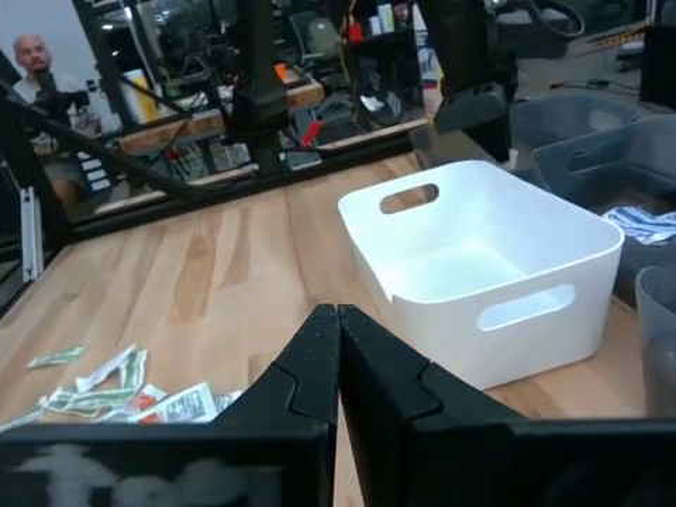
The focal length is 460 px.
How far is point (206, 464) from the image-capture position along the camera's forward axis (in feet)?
0.11

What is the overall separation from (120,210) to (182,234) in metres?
0.17

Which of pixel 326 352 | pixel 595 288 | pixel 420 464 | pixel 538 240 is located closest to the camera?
pixel 420 464

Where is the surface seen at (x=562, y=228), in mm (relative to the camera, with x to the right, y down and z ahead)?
(152, -17, 323)

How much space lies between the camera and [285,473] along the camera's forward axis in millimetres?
35

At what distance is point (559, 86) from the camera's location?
3877 mm

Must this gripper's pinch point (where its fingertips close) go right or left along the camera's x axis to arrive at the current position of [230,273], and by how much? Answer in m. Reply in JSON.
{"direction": "left", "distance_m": 0.125}

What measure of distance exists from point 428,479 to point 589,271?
0.24 metres

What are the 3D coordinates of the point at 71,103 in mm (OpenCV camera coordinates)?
(-1094, -615, 1777)

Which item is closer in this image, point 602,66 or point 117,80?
point 117,80

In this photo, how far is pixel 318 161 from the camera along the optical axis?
753 millimetres

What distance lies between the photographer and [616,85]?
3.77m

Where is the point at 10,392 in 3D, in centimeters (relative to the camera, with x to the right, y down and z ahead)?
(-29.8, 12.7, 39.1)

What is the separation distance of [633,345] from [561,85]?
4194mm

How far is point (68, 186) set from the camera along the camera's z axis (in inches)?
28.75

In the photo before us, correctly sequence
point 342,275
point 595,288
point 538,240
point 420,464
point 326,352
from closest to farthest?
point 420,464 < point 326,352 < point 595,288 < point 538,240 < point 342,275

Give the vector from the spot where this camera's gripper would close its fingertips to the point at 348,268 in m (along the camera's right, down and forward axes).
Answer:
(0.008, -0.003, 0.357)

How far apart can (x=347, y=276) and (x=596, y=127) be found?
315mm

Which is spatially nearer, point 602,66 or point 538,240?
point 538,240

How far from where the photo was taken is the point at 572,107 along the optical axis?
1.763ft

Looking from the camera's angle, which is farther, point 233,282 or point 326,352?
point 233,282

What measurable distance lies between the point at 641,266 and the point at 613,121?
247mm

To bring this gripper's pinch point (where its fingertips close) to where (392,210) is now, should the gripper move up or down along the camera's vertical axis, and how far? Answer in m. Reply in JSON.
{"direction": "up", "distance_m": 0.059}

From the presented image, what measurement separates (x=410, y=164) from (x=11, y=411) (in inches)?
22.88

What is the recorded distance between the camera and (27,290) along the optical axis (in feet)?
1.93

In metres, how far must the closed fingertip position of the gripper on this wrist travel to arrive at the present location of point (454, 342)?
0.17

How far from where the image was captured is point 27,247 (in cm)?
63.5
